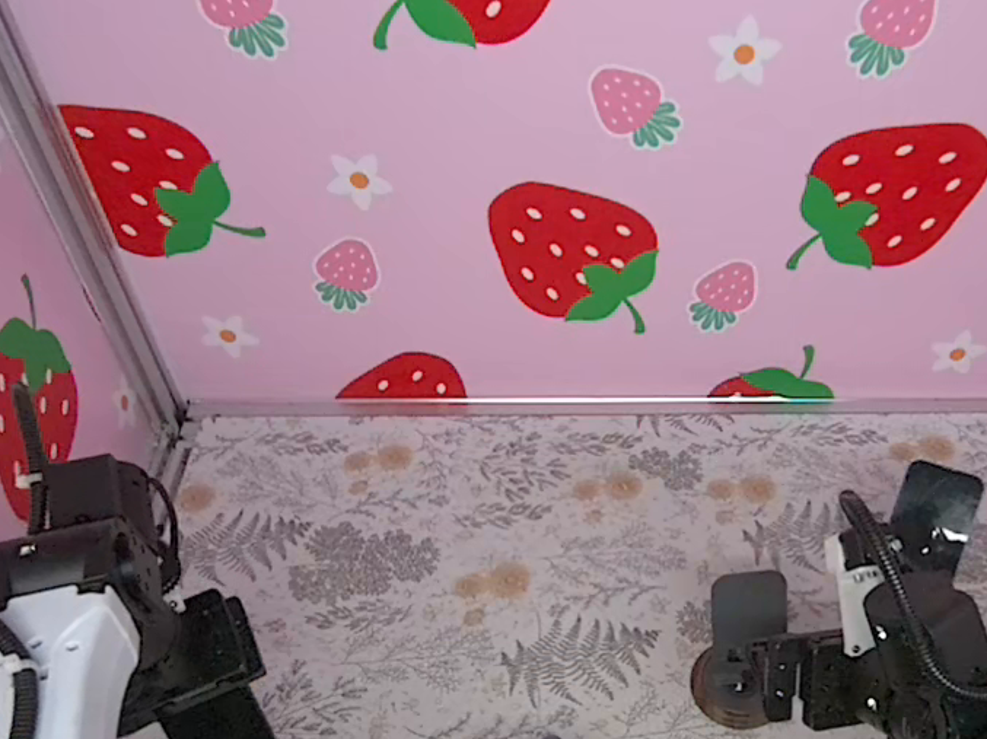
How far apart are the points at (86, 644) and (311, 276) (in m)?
0.686
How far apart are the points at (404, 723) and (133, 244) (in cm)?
57.2
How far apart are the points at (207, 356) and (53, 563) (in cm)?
70.0
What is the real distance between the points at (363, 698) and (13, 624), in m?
0.483
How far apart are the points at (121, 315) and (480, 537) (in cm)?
44.9
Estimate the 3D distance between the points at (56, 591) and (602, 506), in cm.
65.8
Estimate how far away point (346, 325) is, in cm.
117.7
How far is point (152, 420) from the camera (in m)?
1.243
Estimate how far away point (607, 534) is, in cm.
112.2
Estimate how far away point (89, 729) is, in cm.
50.3
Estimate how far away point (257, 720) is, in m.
0.811
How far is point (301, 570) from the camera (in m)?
1.092
